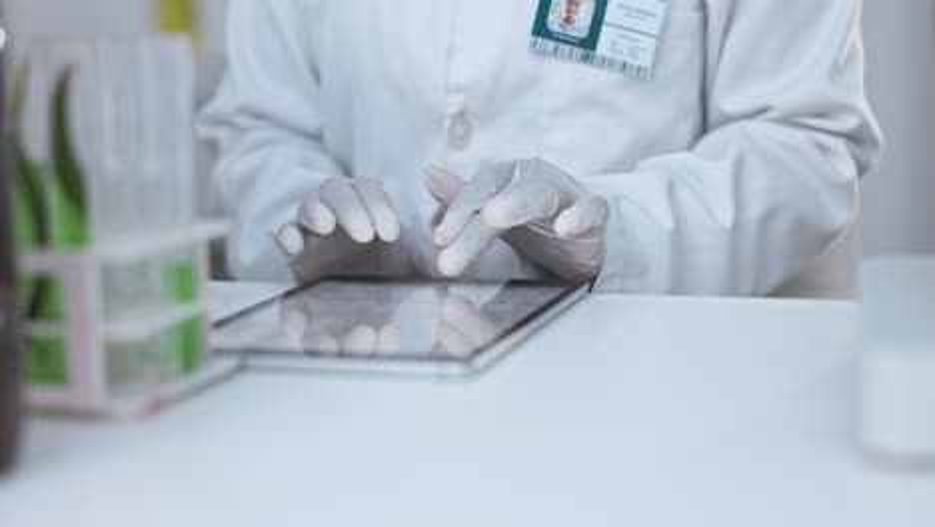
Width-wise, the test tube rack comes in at ten centimetres.
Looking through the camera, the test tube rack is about one hundred four centimetres away.
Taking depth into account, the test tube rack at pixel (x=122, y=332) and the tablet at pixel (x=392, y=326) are twenty-six centimetres apart.
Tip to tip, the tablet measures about twenty-three centimetres.
